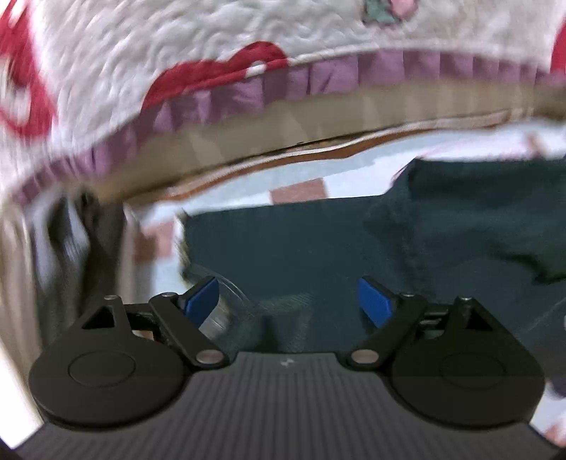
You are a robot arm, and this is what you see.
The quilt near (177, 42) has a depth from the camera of 0.241 m.
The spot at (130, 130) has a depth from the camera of 0.297 m.
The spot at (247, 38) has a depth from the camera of 0.253 m.
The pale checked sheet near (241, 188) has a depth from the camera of 0.328 m.
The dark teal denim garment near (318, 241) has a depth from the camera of 0.253 m.
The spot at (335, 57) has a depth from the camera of 0.277 m.
